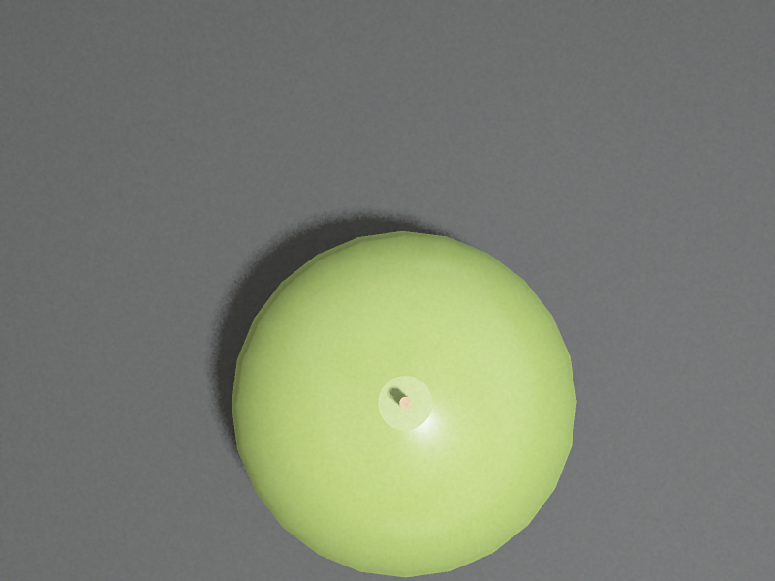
**Question:** How far does the spot at [87, 117] lie from the point of view of this shot? I need it in inches. Digits only.
**Answer:** 16

**Question:** How far does the spot at [285, 267] lie from the point of view of this shot? I need it in inches. Digits only.
**Answer:** 16

**Question:** How far does the spot at [743, 188] lie from the point of view of this shot? I need it in inches. Digits only.
**Answer:** 16

**Question:** How far does the spot at [106, 63] lie from the point of view of this shot? I need it in inches. Digits only.
**Answer:** 16

**Question:** How far does the spot at [305, 458] lie from the point of view of this shot? I need it in inches. Digits only.
**Answer:** 13

**Question:** How far does the spot at [397, 548] lie from the point of view of this shot? I need it in inches. Digits only.
**Answer:** 13

**Question:** Based on this photo, what's the distance between the spot at [305, 458] and the spot at [21, 321]? I need it in inches. Digits only.
**Answer:** 4

**Question:** Now find how far the spot at [743, 188] is from the spot at [106, 63]. I need it in inches. Digits only.
**Answer:** 7

